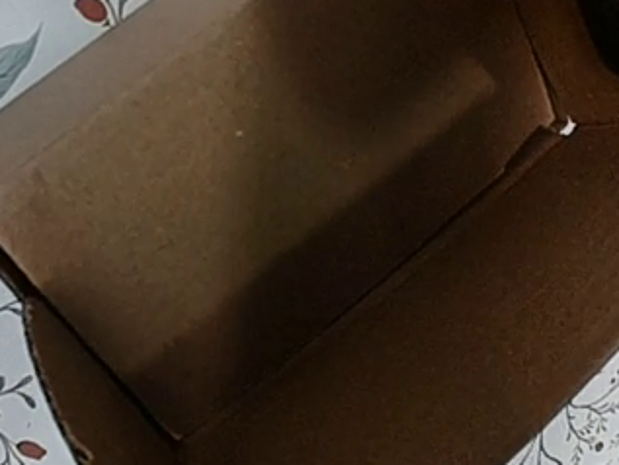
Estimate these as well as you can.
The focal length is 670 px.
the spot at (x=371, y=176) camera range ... 119 millimetres
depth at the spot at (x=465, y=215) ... 126 millimetres
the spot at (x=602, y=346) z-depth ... 77 millimetres
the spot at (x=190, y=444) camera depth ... 114 millimetres
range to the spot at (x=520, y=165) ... 128 millimetres
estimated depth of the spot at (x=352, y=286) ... 122 millimetres
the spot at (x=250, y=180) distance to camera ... 110 millimetres
